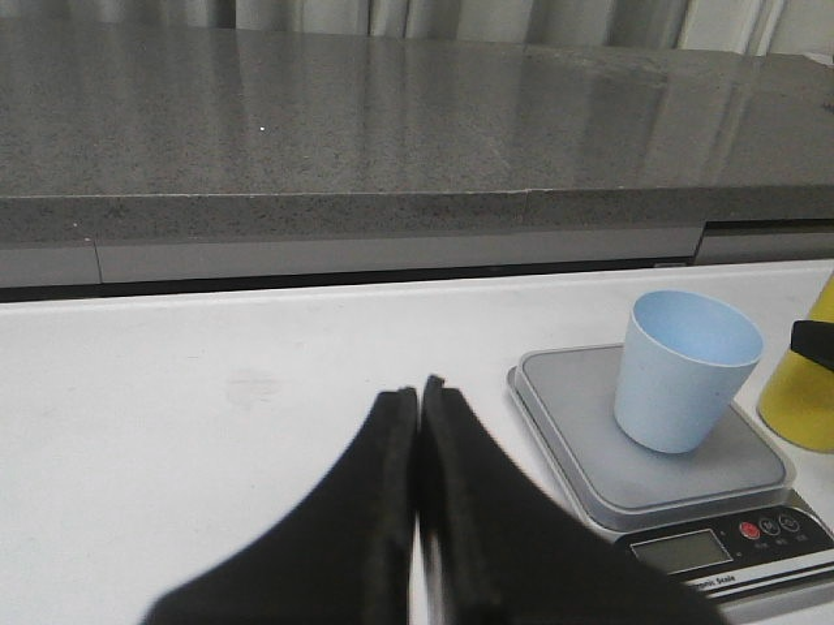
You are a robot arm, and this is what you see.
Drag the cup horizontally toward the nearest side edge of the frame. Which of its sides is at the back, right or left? left
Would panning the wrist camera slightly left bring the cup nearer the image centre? no
